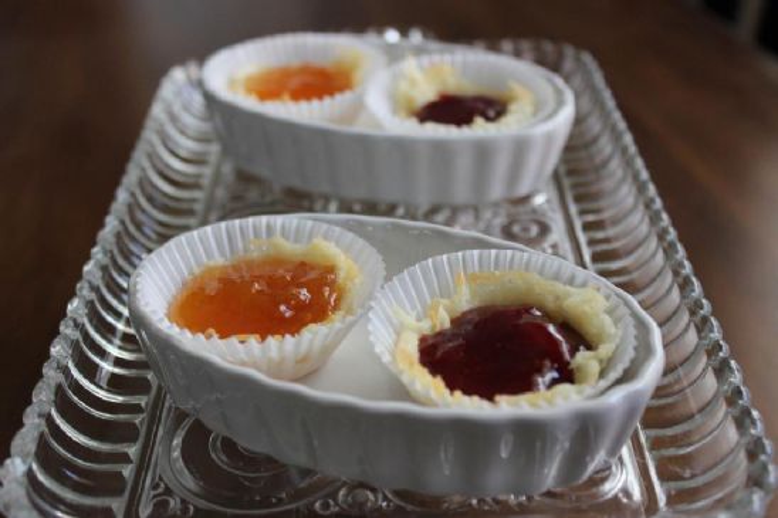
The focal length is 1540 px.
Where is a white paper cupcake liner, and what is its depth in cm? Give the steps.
Pixel: (445, 287)
Edges: (371, 310), (632, 324)
Apparent size = sqrt((632 - 371)**2 + (324 - 310)**2) = 261 px
True size ~ 6.4 cm
Depth = focal length * true size / apparent size = 1540 * 6.4 / 261 = 37.8 cm
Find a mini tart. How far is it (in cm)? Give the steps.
Pixel: (501, 287)
Edges: (371, 315), (635, 329)
Apparent size = sqrt((635 - 371)**2 + (329 - 315)**2) = 264 px
True size ~ 6.4 cm
Depth = focal length * true size / apparent size = 1540 * 6.4 / 264 = 37.3 cm
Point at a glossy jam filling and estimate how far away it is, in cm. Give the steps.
Pixel: (257, 297)
Edges: (171, 307), (338, 290)
Apparent size = sqrt((338 - 171)**2 + (307 - 290)**2) = 168 px
True size ~ 4.2 cm
Depth = focal length * true size / apparent size = 1540 * 4.2 / 168 = 38.5 cm
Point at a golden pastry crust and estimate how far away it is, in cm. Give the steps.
Pixel: (511, 294)
Edges: (395, 345), (611, 322)
Apparent size = sqrt((611 - 395)**2 + (345 - 322)**2) = 217 px
True size ~ 5.2 cm
Depth = focal length * true size / apparent size = 1540 * 5.2 / 217 = 36.9 cm
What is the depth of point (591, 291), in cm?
36.7
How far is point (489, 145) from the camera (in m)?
0.453
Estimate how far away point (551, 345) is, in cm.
35.4
